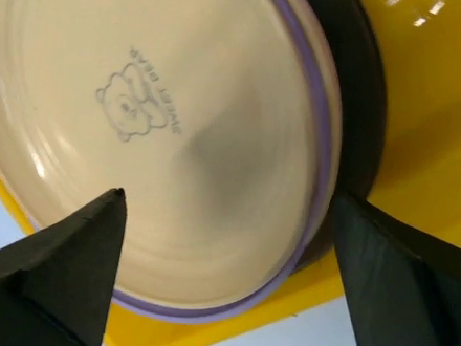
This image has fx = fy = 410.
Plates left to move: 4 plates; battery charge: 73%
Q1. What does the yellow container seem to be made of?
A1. It seems to be made of shiny plastic.

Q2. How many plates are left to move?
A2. There are 4 plates left to move.

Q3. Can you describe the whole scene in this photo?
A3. A cream-coloured plate with a purple rim and a small bear drawing lies in a yellow container, with another light plate edge and a dark round item beneath it. Two dark gripper fingers reach in from the lower left and lower right. A pale surface shows beyond the container's edge.

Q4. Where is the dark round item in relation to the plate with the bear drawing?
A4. The dark round item is under the plate with the bear drawing.

Q5. Okay so which is closer to the fingers, the lavender plate at (322, 132) or the yellow plastic bin at (459, 59)?
A5. lavender plate

Q6. What's the horizontal offset of the pale yellow-orange plate at (145, 101) from the tool tip in this view, in inches? Count right as positive.
A6. -1.6

